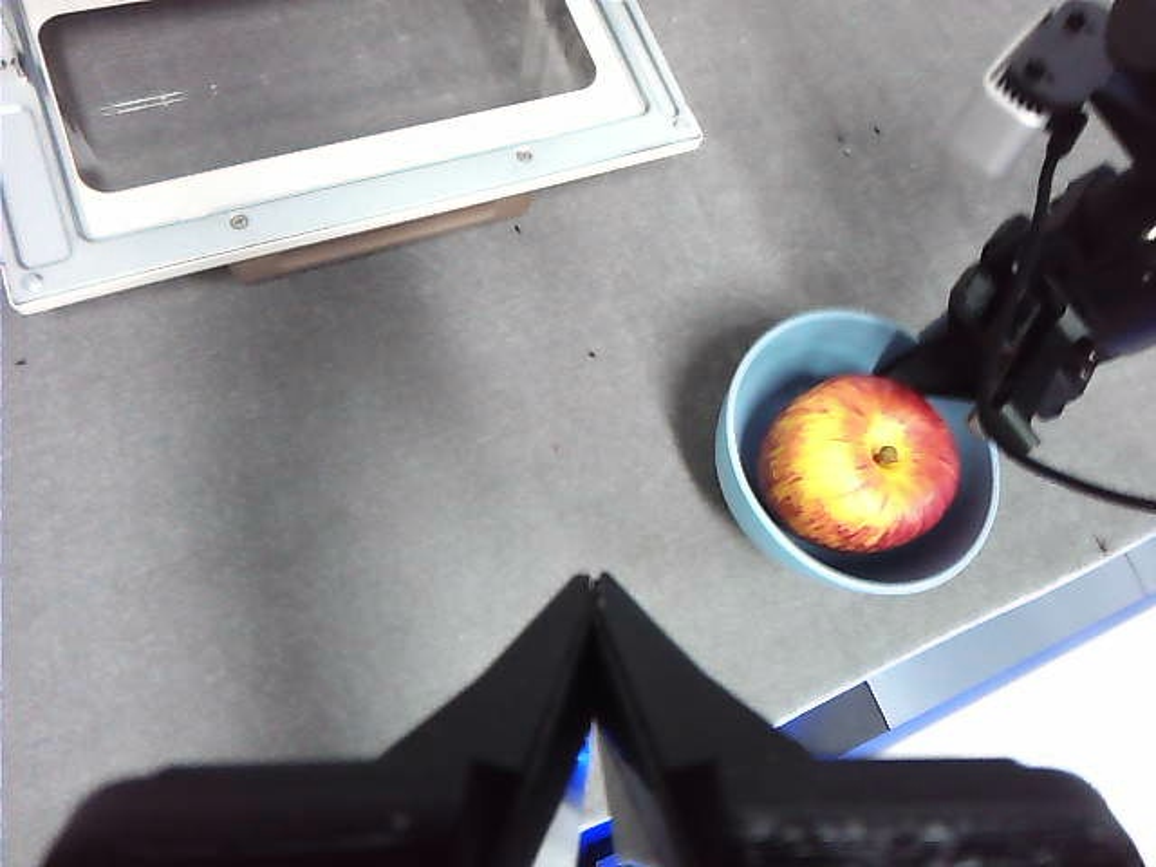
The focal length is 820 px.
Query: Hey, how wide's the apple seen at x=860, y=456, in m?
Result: 0.072 m
